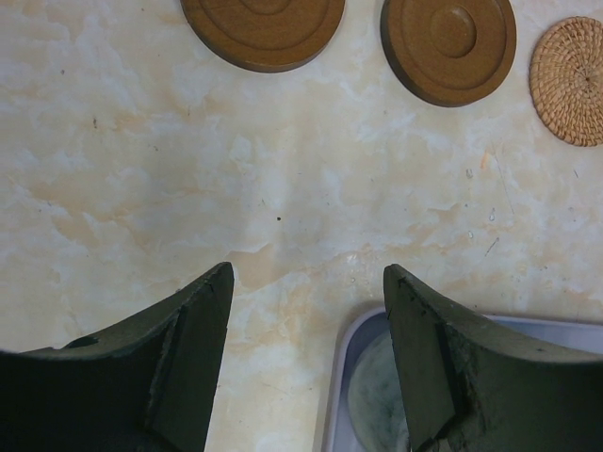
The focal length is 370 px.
### Sweeping sideways from the photo's centre, which direction gets you to the woven rattan disc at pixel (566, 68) before you hit the edge, left or right?
right

### If you push the woven rattan disc sideways from its left side, as seen from the camera, does it move away from the gripper or toward the gripper?
away from the gripper

